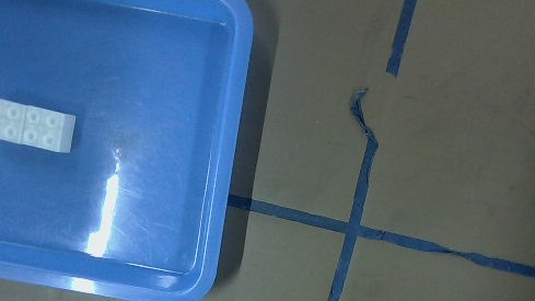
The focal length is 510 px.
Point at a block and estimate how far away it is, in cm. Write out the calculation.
Pixel: (4, 115)
Edge pixels: (1, 139), (8, 101)
Apparent size = √((8 - 1)² + (139 - 101)²) = 39 px
Actual size ≈ 3.3 cm
Depth = focal length · actual size / apparent size = 510 · 3.3 / 39 = 43.2 cm
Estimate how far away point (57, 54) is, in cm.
42.9
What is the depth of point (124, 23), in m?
0.42
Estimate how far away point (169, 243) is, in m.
0.45
